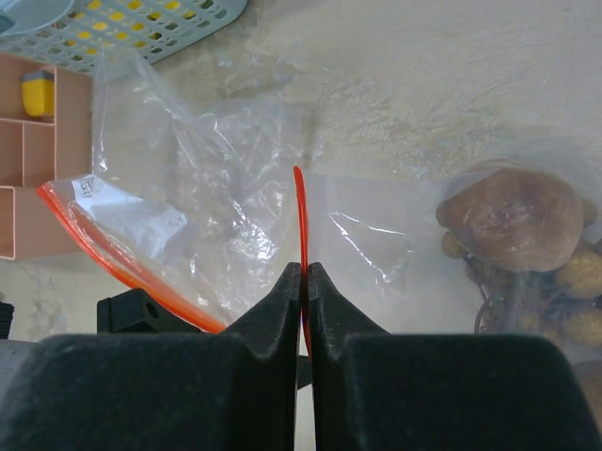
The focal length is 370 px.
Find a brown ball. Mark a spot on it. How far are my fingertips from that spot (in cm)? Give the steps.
Where the fingertips would meet: at (304, 269), depth ≈ 15.0 cm
Brown ball: at (452, 248), depth ≈ 31.4 cm
Forward = object depth − fingertip depth = 31.4 − 15.0 = 16.4 cm
Right of the fingertips ≈ 12.5 cm
Down from the fingertips ≈ 0.0 cm
Total distance = √(forward² + right² + down²) = √(16.4² + 12.5² + 0.0²) = 20.6 cm
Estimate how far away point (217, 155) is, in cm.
40.8
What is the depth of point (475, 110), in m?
0.30
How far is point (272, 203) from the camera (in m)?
0.39
